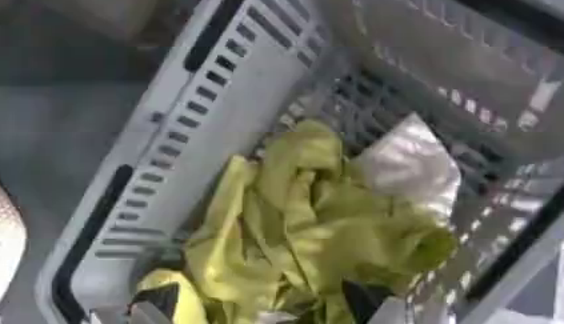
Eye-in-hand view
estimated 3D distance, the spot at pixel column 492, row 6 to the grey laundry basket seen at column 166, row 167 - 23 cm
